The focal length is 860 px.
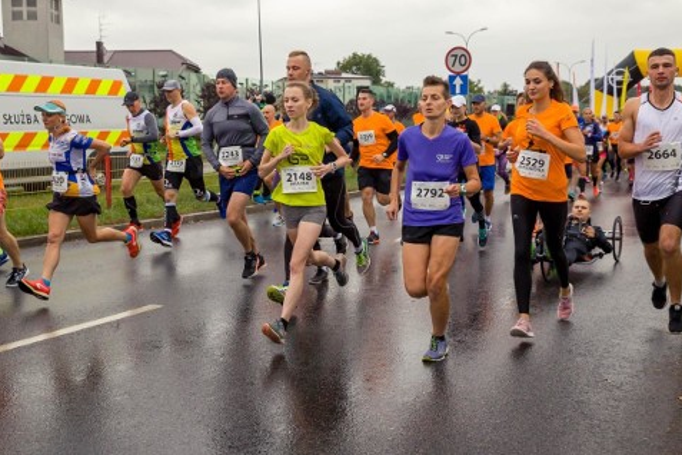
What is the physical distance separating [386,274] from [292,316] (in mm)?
2602

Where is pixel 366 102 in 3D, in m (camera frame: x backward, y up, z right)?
(-11.67, 1.71, 0.35)

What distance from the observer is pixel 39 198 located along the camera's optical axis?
1605 centimetres

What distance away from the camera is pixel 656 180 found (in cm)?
611

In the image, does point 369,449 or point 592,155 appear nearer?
point 369,449

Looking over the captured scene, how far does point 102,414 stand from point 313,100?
3.01m

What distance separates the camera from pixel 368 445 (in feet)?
13.7

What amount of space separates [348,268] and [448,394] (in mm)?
4334

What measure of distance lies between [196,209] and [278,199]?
8.35 metres

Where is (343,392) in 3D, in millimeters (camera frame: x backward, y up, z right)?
(-5000, -958, 17)

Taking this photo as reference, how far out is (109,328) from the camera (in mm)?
6550

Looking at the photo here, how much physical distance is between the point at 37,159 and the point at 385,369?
14202 millimetres

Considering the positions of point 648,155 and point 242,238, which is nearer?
point 648,155

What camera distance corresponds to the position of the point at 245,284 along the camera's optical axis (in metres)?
8.44

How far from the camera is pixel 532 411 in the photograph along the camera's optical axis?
4.69 metres

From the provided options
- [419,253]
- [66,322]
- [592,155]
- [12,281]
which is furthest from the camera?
[592,155]

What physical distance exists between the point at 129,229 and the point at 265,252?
1.83m

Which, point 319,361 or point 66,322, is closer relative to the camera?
point 319,361

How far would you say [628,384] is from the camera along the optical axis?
5192 millimetres

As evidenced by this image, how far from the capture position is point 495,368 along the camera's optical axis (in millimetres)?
5519

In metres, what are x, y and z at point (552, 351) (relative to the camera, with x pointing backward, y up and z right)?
(-5.94, -0.85, 1.46)

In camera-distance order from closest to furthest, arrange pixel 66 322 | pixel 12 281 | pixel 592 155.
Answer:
pixel 66 322 → pixel 12 281 → pixel 592 155

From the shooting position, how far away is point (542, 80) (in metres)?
6.06
